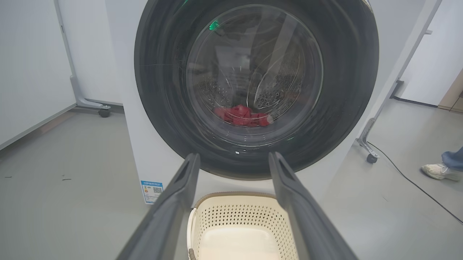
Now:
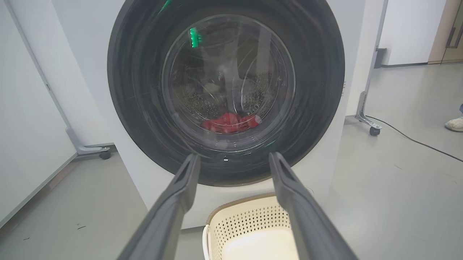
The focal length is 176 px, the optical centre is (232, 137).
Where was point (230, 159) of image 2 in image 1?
[233, 151]
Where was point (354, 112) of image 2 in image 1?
[358, 136]
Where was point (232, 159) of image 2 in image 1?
[235, 152]
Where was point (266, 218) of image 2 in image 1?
[251, 215]
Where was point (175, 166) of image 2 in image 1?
[179, 146]
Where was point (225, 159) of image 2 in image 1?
[228, 150]
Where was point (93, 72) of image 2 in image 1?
[120, 27]
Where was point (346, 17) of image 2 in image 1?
[389, 43]
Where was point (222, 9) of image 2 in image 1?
out of view
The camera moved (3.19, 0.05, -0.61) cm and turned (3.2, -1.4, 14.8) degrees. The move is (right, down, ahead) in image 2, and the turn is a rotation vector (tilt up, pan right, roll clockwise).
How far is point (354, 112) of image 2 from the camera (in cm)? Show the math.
Match in image 1: (358, 136)
Lens distortion: small
Corrected for the turn = (358, 136) rotated by (-3.2, 1.4, -14.8) degrees = (361, 113)
Shift in x = 361 - 354 = 7 px, too small to triangulate
Estimated depth ≈ 112.6 cm
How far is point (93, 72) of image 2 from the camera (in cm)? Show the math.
Match in image 1: (120, 27)
Lens distortion: too large to triangulate
Estimated depth ≈ 33.7 cm
